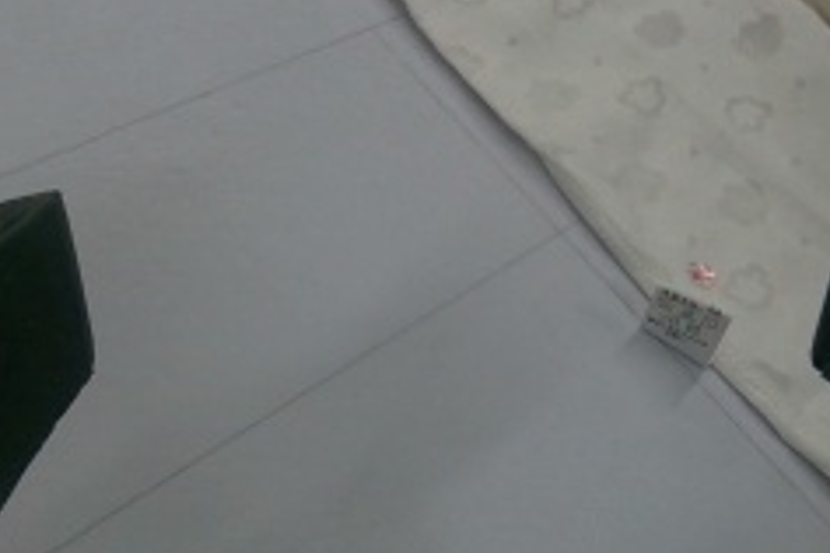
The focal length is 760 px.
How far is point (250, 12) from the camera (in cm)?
24.0
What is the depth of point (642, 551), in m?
0.17
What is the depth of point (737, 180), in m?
0.23
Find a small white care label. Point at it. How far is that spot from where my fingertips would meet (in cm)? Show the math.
Where the fingertips would meet: pixel (432, 257), depth ~ 10.8 cm
Small white care label: pixel (684, 323), depth ~ 19.3 cm
Ahead = object depth - fingertip depth = 19.3 - 10.8 = 8.5 cm
Right of the fingertips ~ 6.8 cm
Down from the fingertips ~ 1.3 cm
Straight-line distance = sqrt(ahead**2 + right**2 + down**2) = sqrt(8.5**2 + 6.8**2 + 1.3**2) = 11.0 cm
